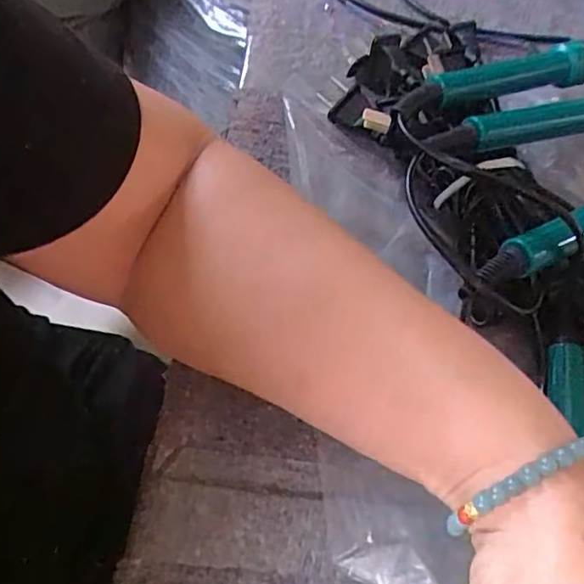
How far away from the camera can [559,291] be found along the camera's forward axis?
265 millimetres

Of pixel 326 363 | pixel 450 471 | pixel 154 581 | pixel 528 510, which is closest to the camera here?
pixel 528 510

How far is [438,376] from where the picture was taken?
0.645 feet

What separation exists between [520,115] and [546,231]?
0.233 ft

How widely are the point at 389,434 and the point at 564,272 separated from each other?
0.120 metres

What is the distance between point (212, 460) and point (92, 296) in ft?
0.300

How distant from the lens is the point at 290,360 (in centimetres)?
22.0

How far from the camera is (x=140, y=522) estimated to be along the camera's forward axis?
0.849ft

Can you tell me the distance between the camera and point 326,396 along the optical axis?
215mm

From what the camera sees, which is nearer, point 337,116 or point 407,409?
point 407,409

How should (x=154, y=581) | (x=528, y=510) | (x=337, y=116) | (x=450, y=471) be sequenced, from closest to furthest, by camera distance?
1. (x=528, y=510)
2. (x=450, y=471)
3. (x=154, y=581)
4. (x=337, y=116)

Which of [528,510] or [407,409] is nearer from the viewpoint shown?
[528,510]

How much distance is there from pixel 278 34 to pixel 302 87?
0.061m

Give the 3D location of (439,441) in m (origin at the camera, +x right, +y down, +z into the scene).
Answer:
(0.046, 0.047, 0.188)

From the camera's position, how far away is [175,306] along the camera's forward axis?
251 millimetres

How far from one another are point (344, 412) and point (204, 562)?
9.1cm

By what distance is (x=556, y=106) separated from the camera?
0.294m

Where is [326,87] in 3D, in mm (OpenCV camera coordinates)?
(20, -121, 347)

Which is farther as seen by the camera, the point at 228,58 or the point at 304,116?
the point at 228,58

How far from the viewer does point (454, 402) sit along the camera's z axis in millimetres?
190

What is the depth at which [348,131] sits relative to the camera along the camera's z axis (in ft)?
1.087

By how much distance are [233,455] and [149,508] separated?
0.129 ft

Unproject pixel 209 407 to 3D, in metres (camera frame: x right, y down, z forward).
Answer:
(-0.037, 0.052, 0.280)
